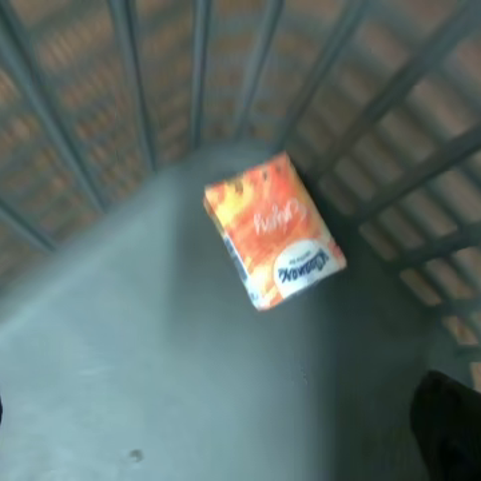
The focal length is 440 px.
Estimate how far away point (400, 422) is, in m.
0.251
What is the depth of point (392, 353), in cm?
25.9
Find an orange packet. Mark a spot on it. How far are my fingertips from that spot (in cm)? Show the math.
Where the fingertips would meet: pixel (200, 395), depth ~ 9.5 cm
Orange packet: pixel (285, 251), depth ~ 24.7 cm
Forward = object depth - fingertip depth = 24.7 - 9.5 = 15.2 cm
Right of the fingertips ~ 4.7 cm
Down from the fingertips ~ -2.8 cm
Straight-line distance = sqrt(forward**2 + right**2 + down**2) = sqrt(15.2**2 + 4.7**2 + (-2.8)**2) = 16.2 cm
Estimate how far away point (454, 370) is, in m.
0.252
